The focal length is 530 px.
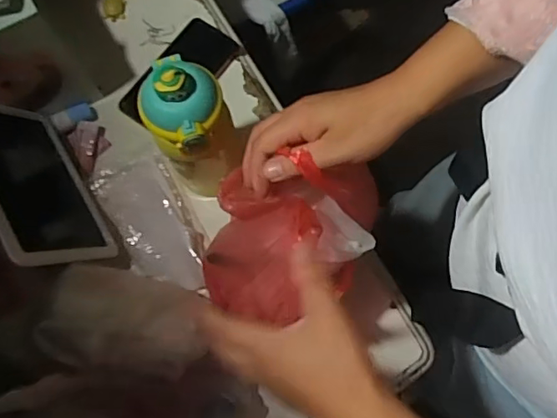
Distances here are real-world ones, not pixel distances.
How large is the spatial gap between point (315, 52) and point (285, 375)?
1.23m

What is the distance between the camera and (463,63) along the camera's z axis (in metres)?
0.34

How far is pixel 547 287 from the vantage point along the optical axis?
0.24m

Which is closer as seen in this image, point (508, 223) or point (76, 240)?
point (508, 223)

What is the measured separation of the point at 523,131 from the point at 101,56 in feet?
1.82

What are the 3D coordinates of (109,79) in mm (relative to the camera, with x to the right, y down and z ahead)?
(-209, -162, 671)

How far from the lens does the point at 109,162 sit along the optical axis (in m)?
0.65

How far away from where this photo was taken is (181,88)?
0.44m

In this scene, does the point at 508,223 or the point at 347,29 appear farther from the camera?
the point at 347,29

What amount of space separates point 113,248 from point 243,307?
7.17 inches

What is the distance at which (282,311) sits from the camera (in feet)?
1.62

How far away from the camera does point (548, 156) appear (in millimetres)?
236

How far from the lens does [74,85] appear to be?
0.65 m

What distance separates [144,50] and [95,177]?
0.595 feet

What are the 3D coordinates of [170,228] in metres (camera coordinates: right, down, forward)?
(-0.124, 0.023, 0.616)

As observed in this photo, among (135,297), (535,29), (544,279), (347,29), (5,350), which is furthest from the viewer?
(347,29)

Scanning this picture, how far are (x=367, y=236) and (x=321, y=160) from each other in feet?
0.28

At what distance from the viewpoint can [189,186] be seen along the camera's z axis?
2.058ft

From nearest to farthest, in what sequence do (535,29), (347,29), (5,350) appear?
(535,29) → (5,350) → (347,29)

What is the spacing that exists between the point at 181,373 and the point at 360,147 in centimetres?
25.7

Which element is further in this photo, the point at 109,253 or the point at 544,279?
the point at 109,253

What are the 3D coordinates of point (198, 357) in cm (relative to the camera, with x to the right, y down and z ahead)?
(-7.1, 13.1, 47.2)

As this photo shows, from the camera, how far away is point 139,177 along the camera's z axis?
619 millimetres
